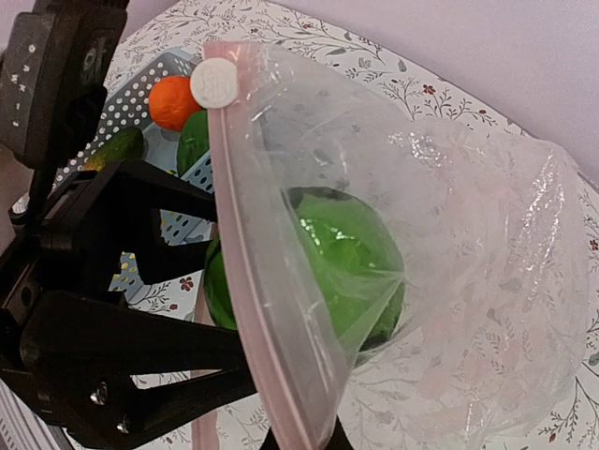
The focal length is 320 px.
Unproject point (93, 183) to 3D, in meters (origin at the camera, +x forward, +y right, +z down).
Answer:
(0.116, -0.089, -0.017)

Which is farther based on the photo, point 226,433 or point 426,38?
point 426,38

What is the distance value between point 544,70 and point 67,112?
1.445 feet

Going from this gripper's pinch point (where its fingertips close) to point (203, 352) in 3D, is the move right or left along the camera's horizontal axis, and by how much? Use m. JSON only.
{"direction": "left", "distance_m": 0.027}

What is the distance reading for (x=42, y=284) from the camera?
7.7 cm

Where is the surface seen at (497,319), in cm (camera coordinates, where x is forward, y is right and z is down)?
(26.8, 19.7, 9.7)

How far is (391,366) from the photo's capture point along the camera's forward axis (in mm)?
269

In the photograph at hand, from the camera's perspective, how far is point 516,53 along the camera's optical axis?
289mm

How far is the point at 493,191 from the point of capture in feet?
1.046

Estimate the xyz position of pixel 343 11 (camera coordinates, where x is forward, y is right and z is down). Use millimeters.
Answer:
(438, 68, -342)

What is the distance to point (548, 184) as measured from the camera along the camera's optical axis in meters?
0.312

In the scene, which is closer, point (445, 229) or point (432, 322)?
point (432, 322)

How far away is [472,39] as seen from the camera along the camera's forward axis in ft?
1.059

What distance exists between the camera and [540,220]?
297 millimetres

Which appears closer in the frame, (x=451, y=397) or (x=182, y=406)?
(x=182, y=406)

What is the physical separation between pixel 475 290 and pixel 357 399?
158 mm

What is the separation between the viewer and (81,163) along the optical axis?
36.5 centimetres

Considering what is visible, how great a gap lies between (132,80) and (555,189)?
56.5 cm

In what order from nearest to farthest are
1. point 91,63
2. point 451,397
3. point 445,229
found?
point 91,63
point 451,397
point 445,229

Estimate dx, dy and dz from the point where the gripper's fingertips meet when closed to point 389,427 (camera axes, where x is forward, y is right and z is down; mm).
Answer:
(153, 81, 138)

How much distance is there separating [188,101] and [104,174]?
0.911 feet

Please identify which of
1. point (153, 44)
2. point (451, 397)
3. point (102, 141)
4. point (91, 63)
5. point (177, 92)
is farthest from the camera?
point (153, 44)

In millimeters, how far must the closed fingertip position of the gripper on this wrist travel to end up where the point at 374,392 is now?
209

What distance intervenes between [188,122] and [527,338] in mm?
431

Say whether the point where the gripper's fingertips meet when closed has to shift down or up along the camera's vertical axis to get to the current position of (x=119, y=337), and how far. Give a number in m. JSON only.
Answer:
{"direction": "up", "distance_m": 0.025}

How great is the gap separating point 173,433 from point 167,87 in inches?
15.74

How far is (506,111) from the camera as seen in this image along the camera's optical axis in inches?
14.31
